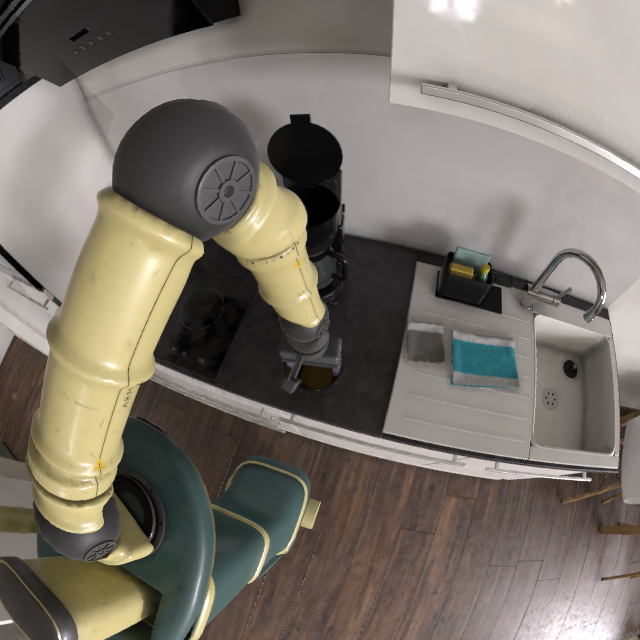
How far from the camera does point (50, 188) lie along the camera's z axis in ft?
2.227

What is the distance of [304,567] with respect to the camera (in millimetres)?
1184

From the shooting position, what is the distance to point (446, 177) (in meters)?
0.672

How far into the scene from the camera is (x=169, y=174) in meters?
0.128

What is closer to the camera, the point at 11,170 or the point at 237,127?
the point at 237,127

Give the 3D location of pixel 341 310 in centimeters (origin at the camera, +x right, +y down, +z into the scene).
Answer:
(5.9, -2.6, 83.6)

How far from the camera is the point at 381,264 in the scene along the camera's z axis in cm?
90.6

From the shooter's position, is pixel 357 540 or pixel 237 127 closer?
pixel 237 127

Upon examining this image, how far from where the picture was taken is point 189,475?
36.3 centimetres

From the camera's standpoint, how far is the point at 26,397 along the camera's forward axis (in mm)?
1671

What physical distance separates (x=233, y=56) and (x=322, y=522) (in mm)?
1848

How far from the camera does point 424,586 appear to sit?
42.37 inches

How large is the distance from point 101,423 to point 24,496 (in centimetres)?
199.8

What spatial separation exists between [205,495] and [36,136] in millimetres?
1139

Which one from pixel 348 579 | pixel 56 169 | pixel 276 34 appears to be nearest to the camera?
pixel 276 34

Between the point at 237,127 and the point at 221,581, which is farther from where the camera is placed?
the point at 221,581

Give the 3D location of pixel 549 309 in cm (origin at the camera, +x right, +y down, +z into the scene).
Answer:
(73.7, -3.4, 78.6)

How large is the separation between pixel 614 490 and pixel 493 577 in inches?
41.75

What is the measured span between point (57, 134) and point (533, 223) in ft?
5.000

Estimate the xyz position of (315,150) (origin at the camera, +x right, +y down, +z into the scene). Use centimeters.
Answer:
(-0.9, -34.4, 55.3)

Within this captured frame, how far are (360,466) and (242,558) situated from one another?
3.346 feet

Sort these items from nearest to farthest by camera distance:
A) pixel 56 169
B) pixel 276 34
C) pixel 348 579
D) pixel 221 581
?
1. pixel 221 581
2. pixel 276 34
3. pixel 56 169
4. pixel 348 579

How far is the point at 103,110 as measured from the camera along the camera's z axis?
27.29 inches
